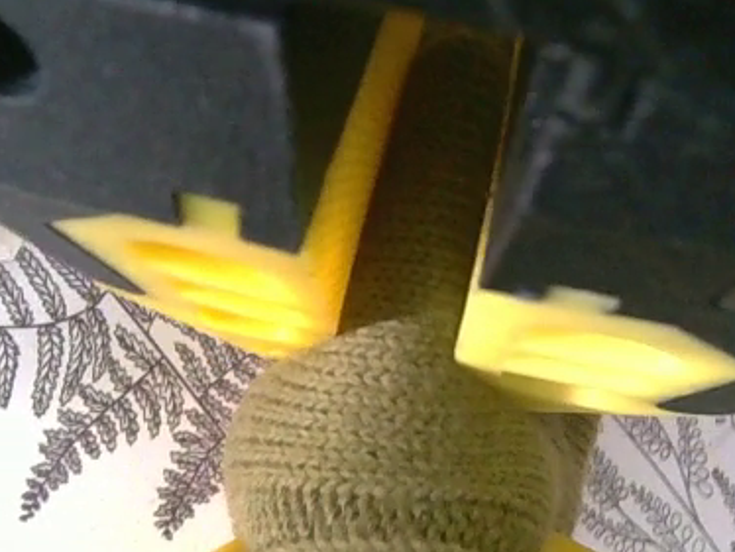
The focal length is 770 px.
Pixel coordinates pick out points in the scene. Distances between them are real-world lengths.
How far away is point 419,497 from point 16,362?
0.237 ft

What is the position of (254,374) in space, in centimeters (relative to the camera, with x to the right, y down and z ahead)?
(-1.8, 1.6, 12.1)

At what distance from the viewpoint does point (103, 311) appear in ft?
0.385

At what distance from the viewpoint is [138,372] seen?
0.116 metres

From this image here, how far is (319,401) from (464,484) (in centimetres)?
1.6

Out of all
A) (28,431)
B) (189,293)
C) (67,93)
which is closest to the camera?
(67,93)

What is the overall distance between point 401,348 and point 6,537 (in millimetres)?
68

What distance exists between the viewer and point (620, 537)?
13.1 cm

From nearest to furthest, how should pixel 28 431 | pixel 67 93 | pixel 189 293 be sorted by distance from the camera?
pixel 67 93
pixel 189 293
pixel 28 431

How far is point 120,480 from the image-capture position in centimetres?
11.1

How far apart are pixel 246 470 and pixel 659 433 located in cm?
9.3

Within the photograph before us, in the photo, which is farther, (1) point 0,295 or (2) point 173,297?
(1) point 0,295

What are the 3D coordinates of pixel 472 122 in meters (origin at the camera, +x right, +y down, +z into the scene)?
(0.011, -0.016, 0.081)

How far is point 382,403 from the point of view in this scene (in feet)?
0.232

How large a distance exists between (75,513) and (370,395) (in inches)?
2.37

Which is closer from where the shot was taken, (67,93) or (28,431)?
(67,93)

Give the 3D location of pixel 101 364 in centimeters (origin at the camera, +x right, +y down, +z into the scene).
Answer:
(-4.0, 1.3, 11.5)

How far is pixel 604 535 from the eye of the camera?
5.13 inches

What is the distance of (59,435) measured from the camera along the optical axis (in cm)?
11.1

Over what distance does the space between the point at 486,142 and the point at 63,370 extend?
7.2cm

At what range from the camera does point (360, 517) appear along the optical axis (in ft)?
0.216

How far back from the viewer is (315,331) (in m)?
0.073

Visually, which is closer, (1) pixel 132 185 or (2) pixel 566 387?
(1) pixel 132 185
